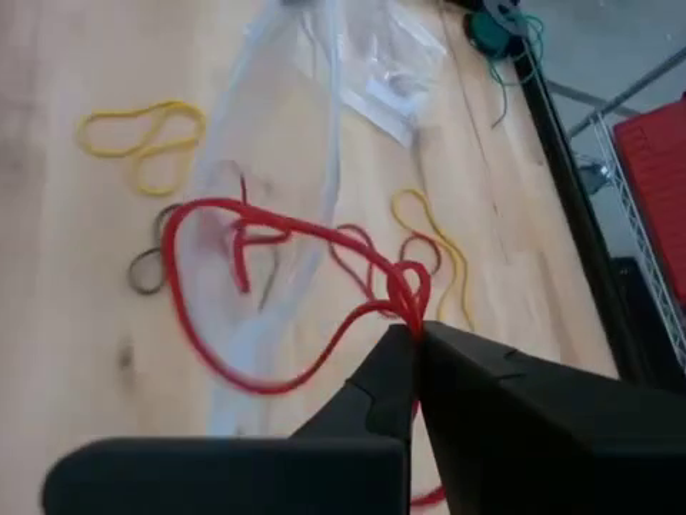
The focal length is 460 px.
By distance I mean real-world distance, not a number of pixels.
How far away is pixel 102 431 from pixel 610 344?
1.386 feet

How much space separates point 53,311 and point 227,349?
90 mm

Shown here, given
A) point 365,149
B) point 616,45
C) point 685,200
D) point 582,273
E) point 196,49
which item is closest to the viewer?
point 196,49

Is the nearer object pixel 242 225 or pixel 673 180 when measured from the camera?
pixel 242 225

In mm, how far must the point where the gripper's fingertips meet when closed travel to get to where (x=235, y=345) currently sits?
186

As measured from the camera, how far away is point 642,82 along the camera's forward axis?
47.71 inches

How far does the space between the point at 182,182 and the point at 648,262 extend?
4.103ft

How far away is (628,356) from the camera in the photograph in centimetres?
41.6

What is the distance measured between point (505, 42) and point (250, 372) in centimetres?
45.9

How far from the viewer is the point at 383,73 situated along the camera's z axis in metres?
0.42

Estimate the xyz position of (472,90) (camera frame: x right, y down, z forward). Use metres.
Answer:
(0.137, -0.176, 0.481)

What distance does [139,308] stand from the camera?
25.8 centimetres

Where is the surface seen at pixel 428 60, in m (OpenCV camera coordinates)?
(0.086, -0.198, 0.462)

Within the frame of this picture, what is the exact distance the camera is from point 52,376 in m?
0.23

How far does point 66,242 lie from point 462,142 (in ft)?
1.11

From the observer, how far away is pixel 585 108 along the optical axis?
2.16 meters

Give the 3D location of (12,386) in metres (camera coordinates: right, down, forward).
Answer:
(-0.154, 0.060, 0.221)

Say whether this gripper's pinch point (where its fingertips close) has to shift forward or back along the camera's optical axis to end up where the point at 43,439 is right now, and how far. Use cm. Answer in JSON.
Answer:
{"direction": "forward", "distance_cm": 11.0}

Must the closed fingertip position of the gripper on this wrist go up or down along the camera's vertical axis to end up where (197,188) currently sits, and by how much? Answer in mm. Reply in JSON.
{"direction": "up", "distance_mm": 63}

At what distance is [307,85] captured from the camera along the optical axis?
37.7 cm

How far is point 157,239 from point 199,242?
0.02 m

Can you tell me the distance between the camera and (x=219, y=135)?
1.059ft

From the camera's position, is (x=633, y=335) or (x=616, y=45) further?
(x=616, y=45)

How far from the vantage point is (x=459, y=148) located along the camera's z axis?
43.6 centimetres

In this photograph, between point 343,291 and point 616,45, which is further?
point 616,45

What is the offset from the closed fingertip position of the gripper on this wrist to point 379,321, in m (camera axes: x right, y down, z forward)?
(0.009, 0.025, 0.215)

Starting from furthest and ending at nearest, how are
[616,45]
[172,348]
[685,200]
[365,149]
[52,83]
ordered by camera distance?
[616,45]
[685,200]
[365,149]
[52,83]
[172,348]
